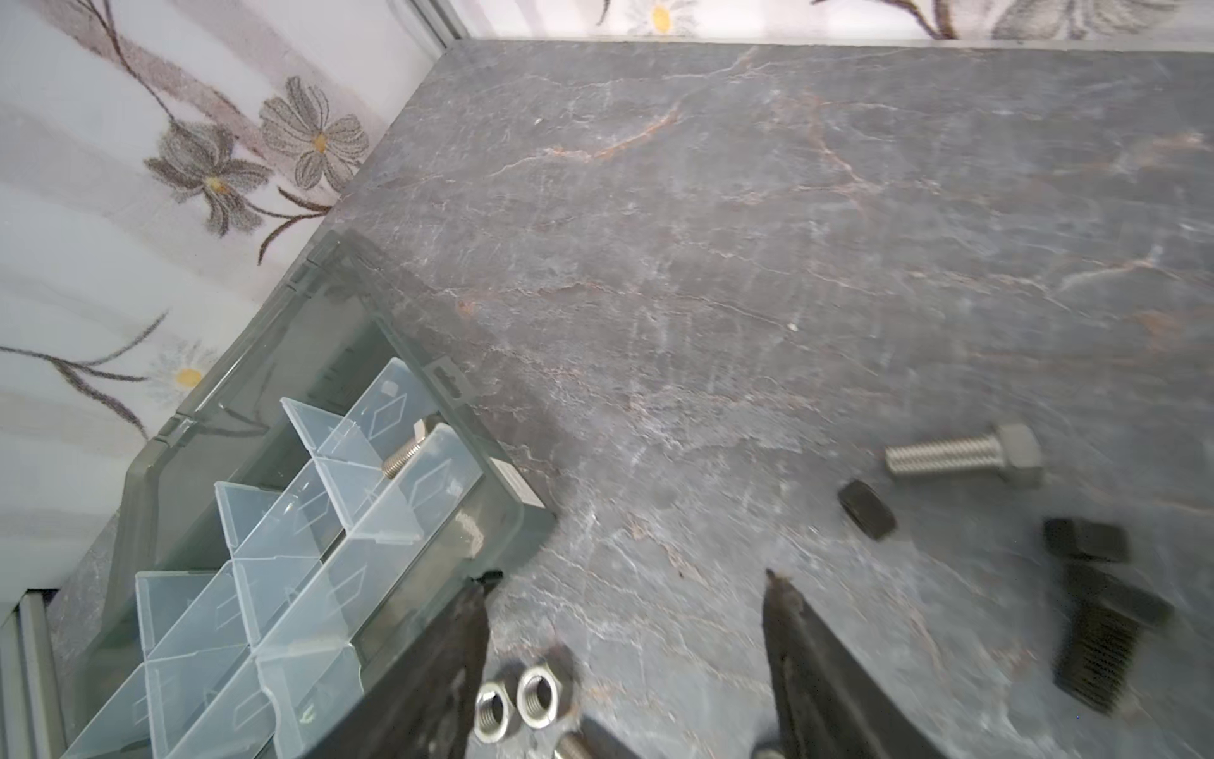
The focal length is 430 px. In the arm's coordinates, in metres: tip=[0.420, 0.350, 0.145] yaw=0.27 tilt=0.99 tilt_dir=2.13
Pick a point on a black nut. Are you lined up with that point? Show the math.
Black nut: pixel (865, 508)
Going straight down, the gripper lands at: (728, 600)
Gap right in the image ≈ 0.063 m
Gap up in the image ≈ 0.031 m
Image right, in the arm's axes = (cos(yaw), sin(yaw)) = (cos(0.27), sin(0.27)) = (0.964, 0.267)
Image up, in the arm's axes = (-sin(yaw), cos(yaw)) = (-0.267, 0.964)
Move = gap right × image right + gap up × image up = 0.063 × (0.964, 0.267) + 0.031 × (-0.267, 0.964) = (0.052, 0.047) m
New position = tip + move = (0.420, 0.350) + (0.052, 0.047) = (0.472, 0.397) m
Distance to move = √(0.052² + 0.047²) = 0.070 m
Lined up (within 0.02 m)? 0.070 ≥ 0.02, so no
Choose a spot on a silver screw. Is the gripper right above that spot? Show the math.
Silver screw: pixel (966, 453)
Going straight down, the gripper lands at: (728, 600)
Gap right in the image ≈ 0.108 m
Gap up in the image ≈ 0.052 m
Image right, in the arm's axes = (cos(yaw), sin(yaw)) = (cos(0.27), sin(0.27)) = (0.964, 0.267)
Image up, in the arm's axes = (-sin(yaw), cos(yaw)) = (-0.267, 0.964)
Move = gap right × image right + gap up × image up = 0.108 × (0.964, 0.267) + 0.052 × (-0.267, 0.964) = (0.090, 0.079) m
New position = tip + move = (0.420, 0.350) + (0.090, 0.079) = (0.510, 0.429) m
Distance to move = √(0.090² + 0.079²) = 0.120 m
Lined up (within 0.02 m)? 0.120 ≥ 0.02, so no
